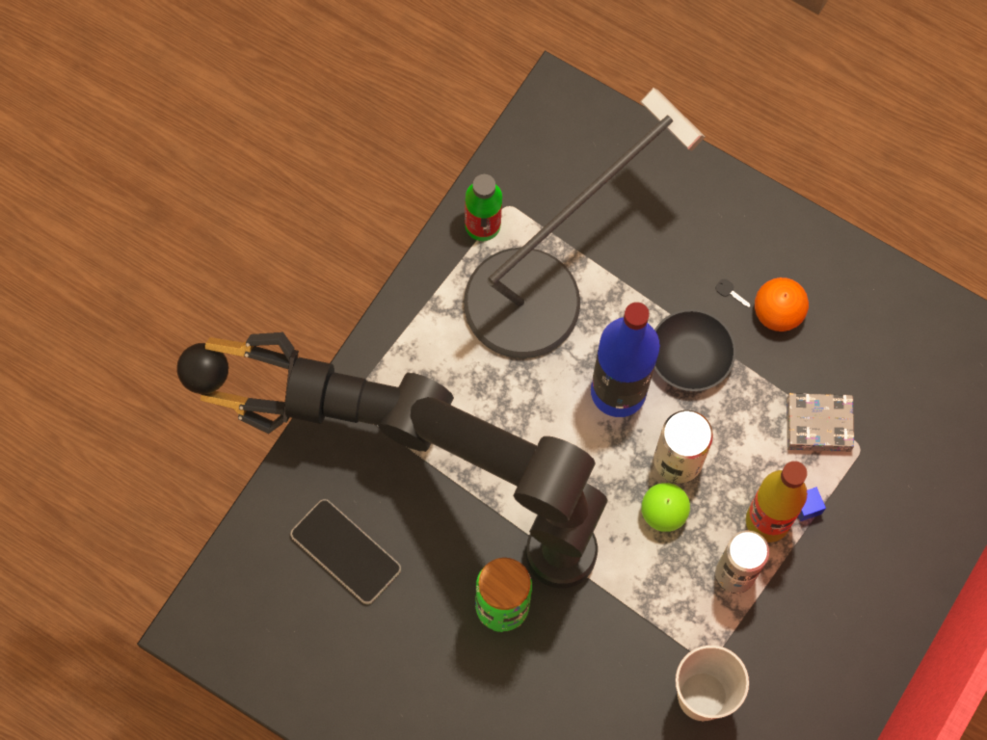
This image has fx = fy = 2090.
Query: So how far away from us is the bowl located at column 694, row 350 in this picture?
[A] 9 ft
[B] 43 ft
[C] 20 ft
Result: A
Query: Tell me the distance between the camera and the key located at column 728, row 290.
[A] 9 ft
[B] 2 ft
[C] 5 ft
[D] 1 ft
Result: A
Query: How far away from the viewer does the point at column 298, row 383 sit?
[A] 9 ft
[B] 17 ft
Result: A
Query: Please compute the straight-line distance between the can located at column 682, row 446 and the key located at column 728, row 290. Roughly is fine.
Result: 1 ft
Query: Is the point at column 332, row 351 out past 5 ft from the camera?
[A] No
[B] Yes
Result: B
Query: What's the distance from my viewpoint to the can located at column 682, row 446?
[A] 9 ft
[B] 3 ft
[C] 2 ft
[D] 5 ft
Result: A
